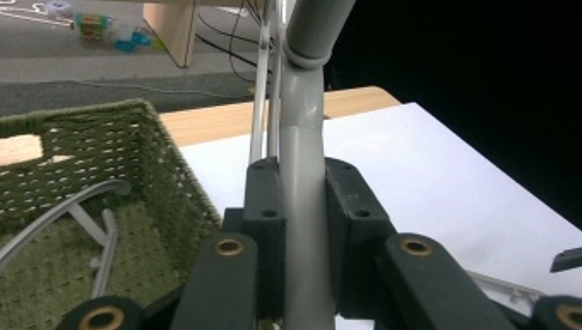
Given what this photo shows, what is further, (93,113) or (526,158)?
(526,158)

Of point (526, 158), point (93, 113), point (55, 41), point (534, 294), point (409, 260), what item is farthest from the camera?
point (55, 41)

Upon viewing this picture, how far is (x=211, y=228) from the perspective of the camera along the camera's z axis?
27.5cm

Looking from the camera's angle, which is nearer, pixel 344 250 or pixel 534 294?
pixel 344 250

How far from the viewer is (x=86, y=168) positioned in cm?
34.5

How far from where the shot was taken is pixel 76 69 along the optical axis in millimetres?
1600

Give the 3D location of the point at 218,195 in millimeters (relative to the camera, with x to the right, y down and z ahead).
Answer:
(-88, 37, 443)

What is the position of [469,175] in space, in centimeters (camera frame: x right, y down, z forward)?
(30.9, 1.8, 66.1)

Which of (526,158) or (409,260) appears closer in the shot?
(409,260)

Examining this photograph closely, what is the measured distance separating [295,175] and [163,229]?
300 mm

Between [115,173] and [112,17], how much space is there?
195.6 cm

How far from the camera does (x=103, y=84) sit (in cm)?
158.1

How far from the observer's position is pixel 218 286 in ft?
0.20

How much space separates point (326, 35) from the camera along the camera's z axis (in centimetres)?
10.2

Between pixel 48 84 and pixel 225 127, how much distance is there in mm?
1302

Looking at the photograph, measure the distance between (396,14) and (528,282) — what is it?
3.712 ft

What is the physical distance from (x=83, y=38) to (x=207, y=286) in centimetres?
211.2

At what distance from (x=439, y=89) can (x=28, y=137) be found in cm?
122.5

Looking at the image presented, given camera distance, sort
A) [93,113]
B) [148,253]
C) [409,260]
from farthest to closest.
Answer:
[148,253] > [93,113] > [409,260]

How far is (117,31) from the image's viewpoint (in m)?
1.89

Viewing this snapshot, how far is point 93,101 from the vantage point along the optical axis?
4.837ft

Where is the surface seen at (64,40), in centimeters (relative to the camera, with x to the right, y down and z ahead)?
(-110.2, -60.7, 172.5)

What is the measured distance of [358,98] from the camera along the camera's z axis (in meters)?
0.78
